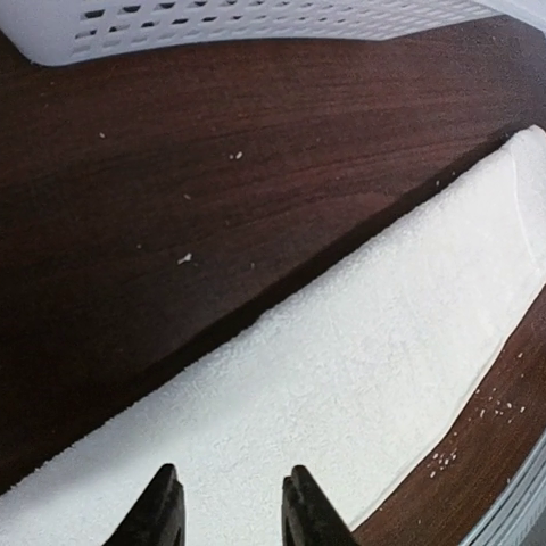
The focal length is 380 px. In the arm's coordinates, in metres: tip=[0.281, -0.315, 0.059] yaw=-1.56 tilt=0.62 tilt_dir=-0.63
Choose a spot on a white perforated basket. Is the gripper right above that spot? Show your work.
White perforated basket: at (56, 33)
Going straight down, the gripper lands at: (183, 432)
Offset right in the picture ≈ -0.053 m
Offset up in the picture ≈ 0.123 m
Picture right, in the arm's axes = (cos(yaw), sin(yaw)) = (cos(-1.56), sin(-1.56)) = (0.011, -1.000)
Picture up, in the arm's axes = (-sin(yaw), cos(yaw)) = (1.000, 0.011)
Move = offset right × picture right + offset up × picture up = -0.053 × (0.011, -1.000) + 0.123 × (1.000, 0.011) = (0.122, 0.054) m
Goal = tip + move = (0.281, -0.315) + (0.122, 0.054) = (0.403, -0.261) m
Length of the move = √(0.122² + 0.054²) = 0.133 m
Lined up (within 0.02 m)? 0.133 ≥ 0.02, so no
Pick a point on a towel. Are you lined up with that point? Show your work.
Towel: at (349, 380)
Going straight down, the gripper lands at: (183, 432)
Offset right in the picture ≈ 0.079 m
Offset up in the picture ≈ 0.013 m
Picture right, in the arm's axes = (cos(yaw), sin(yaw)) = (cos(-1.56), sin(-1.56)) = (0.011, -1.000)
Picture up, in the arm's axes = (-sin(yaw), cos(yaw)) = (1.000, 0.011)
Move = offset right × picture right + offset up × picture up = 0.079 × (0.011, -1.000) + 0.013 × (1.000, 0.011) = (0.014, -0.079) m
Goal = tip + move = (0.281, -0.315) + (0.014, -0.079) = (0.295, -0.394) m
Length of the move = √(0.014² + (-0.079)²) = 0.080 m
Lined up (within 0.02 m)? 0.080 ≥ 0.02, so no
